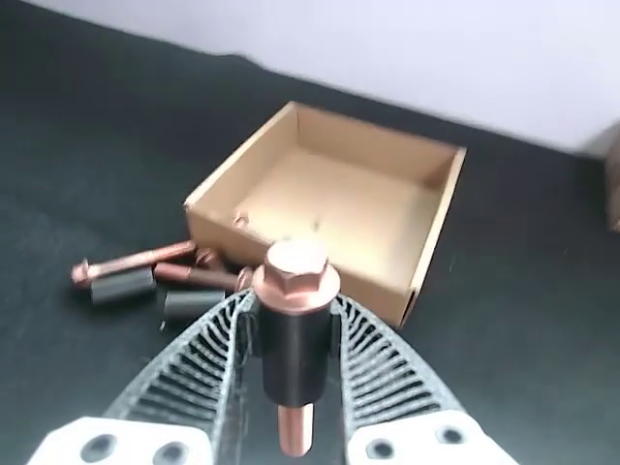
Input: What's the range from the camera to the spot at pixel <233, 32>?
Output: 54.4 centimetres
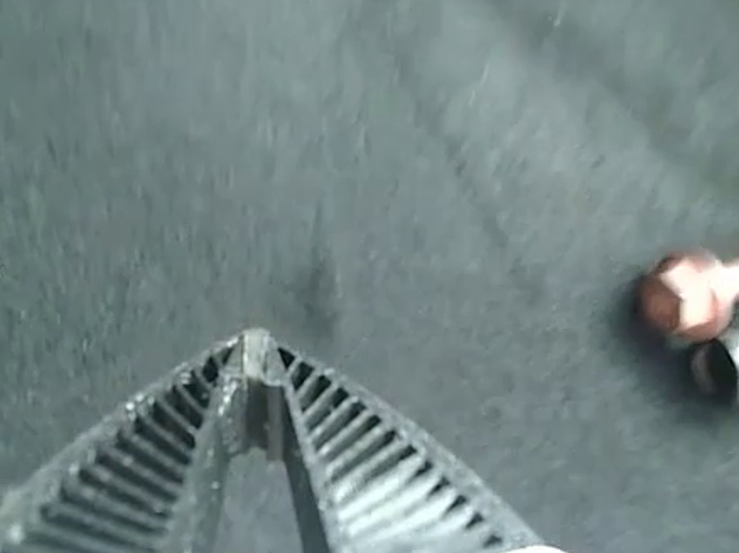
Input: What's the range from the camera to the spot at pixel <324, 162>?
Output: 16.7 centimetres
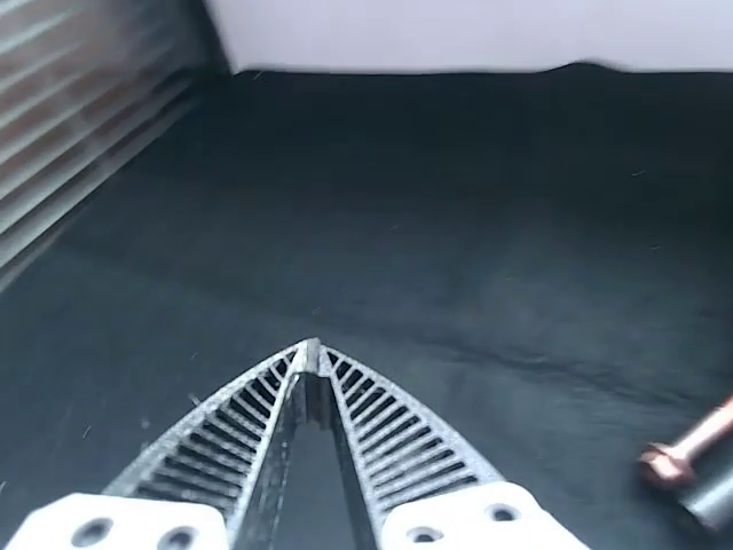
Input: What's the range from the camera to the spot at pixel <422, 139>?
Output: 48.1 centimetres
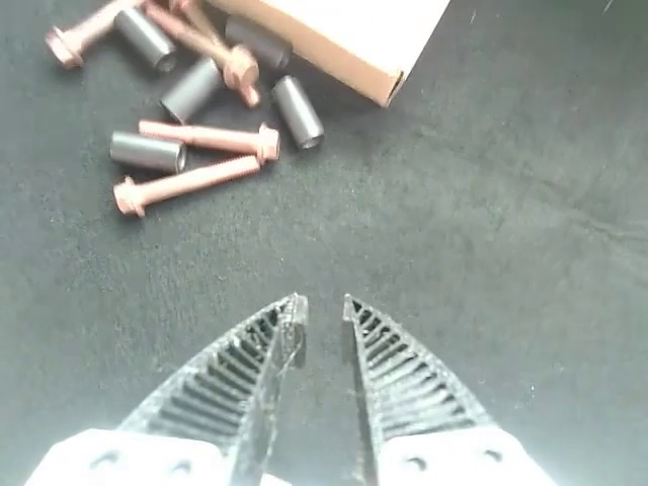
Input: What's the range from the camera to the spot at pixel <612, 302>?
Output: 26.5 centimetres
